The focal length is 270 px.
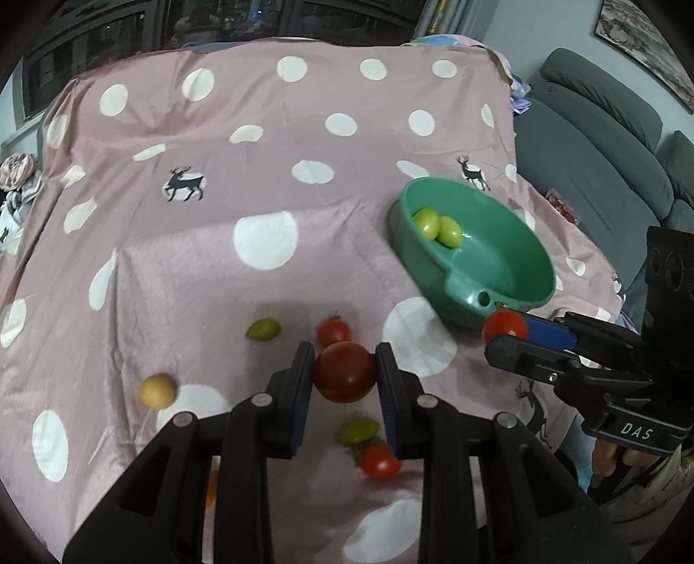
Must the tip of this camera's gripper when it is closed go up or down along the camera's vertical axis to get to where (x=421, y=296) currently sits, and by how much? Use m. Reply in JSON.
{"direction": "up", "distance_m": 0.023}

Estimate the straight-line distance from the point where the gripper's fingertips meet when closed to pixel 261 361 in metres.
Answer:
0.107

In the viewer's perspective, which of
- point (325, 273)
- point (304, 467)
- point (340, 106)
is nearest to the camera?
point (304, 467)

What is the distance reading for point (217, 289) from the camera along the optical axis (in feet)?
0.759

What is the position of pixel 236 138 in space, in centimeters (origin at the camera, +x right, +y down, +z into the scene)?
(-21.5, -28.0, 42.7)

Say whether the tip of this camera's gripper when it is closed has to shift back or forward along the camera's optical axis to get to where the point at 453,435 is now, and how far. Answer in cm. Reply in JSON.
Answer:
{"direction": "back", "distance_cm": 6.9}

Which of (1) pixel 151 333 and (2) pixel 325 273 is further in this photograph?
(2) pixel 325 273

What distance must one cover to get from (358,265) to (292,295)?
0.234ft

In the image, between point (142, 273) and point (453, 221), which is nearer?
point (142, 273)

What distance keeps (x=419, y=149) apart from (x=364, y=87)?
0.202m

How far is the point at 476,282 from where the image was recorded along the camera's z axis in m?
0.198

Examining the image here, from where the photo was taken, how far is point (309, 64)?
1.454ft

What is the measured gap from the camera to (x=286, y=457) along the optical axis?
0.067 metres

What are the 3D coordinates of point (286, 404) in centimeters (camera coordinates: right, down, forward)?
(-2.0, 3.9, 7.8)

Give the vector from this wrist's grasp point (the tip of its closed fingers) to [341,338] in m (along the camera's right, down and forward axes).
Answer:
(-0.005, 0.009, 0.080)

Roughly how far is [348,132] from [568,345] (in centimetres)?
53.9

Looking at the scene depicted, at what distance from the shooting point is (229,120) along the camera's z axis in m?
0.431

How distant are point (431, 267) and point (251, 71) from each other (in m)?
0.534

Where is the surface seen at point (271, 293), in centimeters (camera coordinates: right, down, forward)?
(-7.3, 1.0, 24.5)

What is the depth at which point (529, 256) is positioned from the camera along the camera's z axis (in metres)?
0.297

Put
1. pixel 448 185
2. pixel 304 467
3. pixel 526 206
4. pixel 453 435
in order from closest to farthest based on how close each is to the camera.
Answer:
pixel 453 435 → pixel 304 467 → pixel 448 185 → pixel 526 206

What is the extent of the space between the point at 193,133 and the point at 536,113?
1.028 metres

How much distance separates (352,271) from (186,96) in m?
0.491

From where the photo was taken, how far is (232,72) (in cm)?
37.6

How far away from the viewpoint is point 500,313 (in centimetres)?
12.8

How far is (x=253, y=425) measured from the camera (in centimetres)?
6.5

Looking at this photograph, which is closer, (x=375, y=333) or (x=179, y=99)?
(x=375, y=333)
